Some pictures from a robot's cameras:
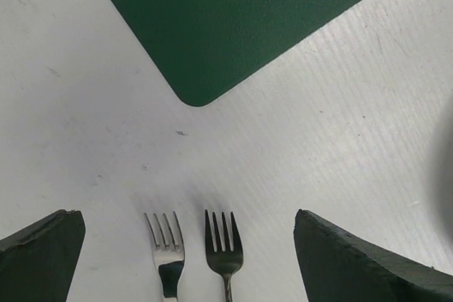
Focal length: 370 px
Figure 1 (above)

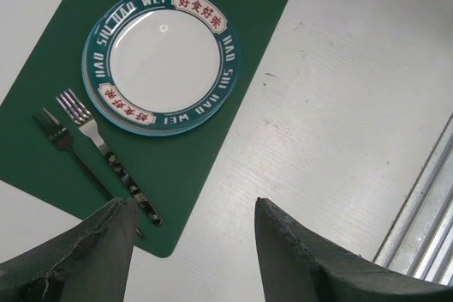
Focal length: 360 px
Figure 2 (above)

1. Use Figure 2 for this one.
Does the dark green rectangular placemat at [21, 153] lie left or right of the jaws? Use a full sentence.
The dark green rectangular placemat at [21, 153] is positioned to the gripper's left.
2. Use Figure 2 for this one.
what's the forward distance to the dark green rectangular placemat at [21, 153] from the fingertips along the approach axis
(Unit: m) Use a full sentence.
Projected onto the approach axis, the distance from the fingertips to the dark green rectangular placemat at [21, 153] comes to 0.26 meters.
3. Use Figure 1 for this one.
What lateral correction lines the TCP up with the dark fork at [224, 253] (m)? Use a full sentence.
The lateral move that lines the hand up with the dark fork at [224, 253] is 0.03 meters right.
